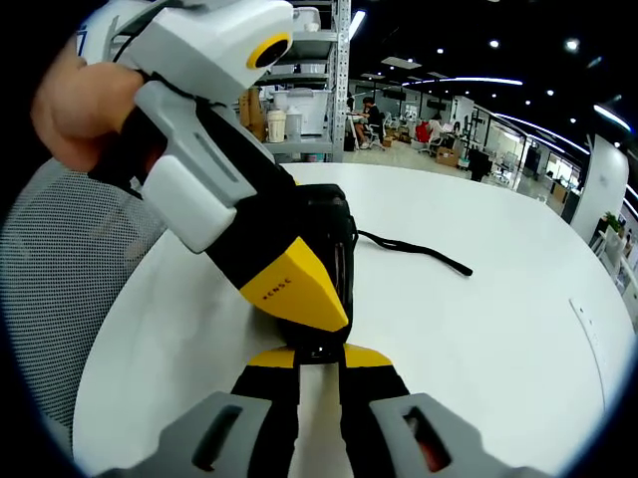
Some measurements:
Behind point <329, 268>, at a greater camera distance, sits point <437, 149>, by 3660 mm.
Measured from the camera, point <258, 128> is 862 mm away.
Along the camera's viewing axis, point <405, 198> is 312 mm out.
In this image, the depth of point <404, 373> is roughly 107 mm.
